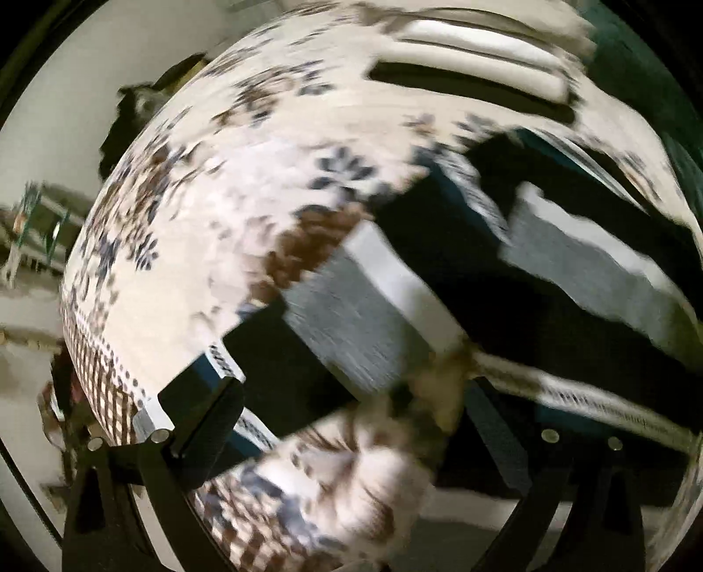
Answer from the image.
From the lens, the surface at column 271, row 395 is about 8 inches away.
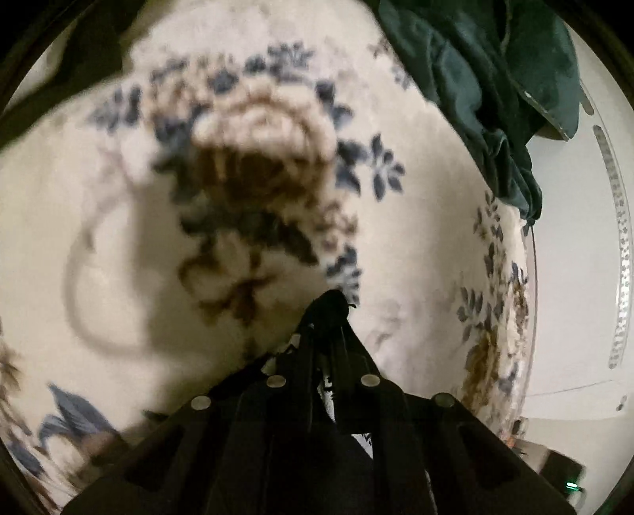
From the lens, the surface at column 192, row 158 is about 5 inches away.
